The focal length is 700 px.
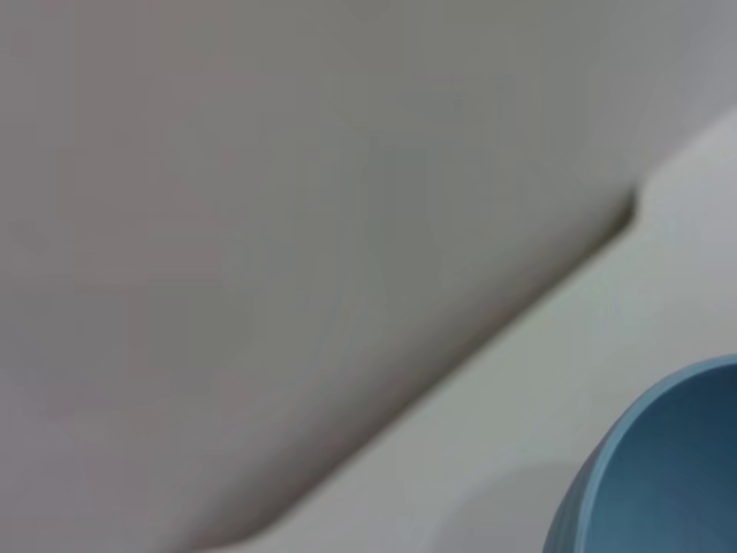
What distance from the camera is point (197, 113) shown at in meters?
0.25

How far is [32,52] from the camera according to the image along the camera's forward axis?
0.20 m

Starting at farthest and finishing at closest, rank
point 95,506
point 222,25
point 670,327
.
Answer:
point 670,327 > point 95,506 > point 222,25

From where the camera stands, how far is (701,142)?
0.54 meters

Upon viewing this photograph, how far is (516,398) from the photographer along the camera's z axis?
0.40 meters

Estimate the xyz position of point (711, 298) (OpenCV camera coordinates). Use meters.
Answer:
(0.211, 0.012, 0.426)

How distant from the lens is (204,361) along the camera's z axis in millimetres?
314

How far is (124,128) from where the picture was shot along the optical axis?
232 mm

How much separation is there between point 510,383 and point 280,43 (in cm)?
23.9

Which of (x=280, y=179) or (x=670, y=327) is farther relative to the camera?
(x=670, y=327)

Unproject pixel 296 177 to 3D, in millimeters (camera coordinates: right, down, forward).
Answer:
(-27, -42, 293)

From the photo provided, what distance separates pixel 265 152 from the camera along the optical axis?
275 millimetres

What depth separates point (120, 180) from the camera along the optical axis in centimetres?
24.0

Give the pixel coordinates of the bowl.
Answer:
(668, 472)

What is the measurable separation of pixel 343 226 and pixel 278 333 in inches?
2.39

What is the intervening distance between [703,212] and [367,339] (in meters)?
0.26

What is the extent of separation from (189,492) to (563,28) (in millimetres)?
305

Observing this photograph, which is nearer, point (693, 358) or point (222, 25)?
point (222, 25)
